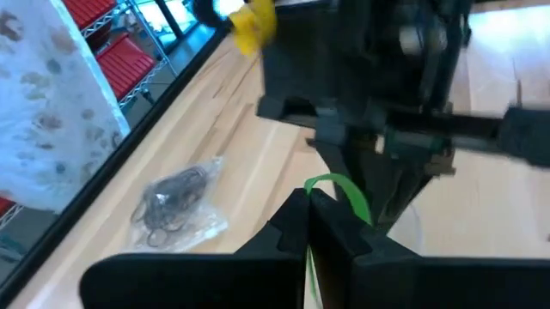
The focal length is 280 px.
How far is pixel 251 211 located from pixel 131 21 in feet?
6.437

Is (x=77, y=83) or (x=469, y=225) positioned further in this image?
(x=77, y=83)

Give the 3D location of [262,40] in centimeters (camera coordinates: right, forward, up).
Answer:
(-0.6, 11.1, 4.7)

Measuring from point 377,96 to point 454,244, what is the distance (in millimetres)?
209

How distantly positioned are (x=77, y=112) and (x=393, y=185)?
1.550 m

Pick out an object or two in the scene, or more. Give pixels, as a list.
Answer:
- green rubber band (356,199)

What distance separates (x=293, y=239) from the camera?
66 millimetres

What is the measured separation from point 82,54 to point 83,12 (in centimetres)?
30.5

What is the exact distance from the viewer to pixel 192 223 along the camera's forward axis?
0.362 metres

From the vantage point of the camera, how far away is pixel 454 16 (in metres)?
0.138

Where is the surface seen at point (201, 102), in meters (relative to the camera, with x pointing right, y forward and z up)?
(-0.156, 0.570, 0.112)

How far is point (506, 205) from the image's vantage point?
27.4 cm

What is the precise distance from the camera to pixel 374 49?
101mm

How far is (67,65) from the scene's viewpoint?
1.191m

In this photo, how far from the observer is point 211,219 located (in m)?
0.350

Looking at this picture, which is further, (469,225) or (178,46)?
(178,46)

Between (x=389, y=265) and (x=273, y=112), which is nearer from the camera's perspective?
(x=389, y=265)

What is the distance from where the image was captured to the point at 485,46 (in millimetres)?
432
